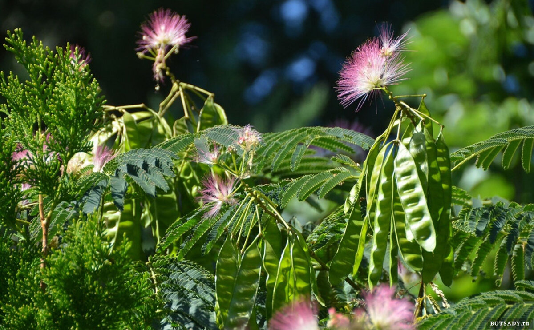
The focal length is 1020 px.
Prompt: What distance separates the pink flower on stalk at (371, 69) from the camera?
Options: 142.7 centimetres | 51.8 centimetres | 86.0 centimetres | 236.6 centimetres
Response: 86.0 centimetres

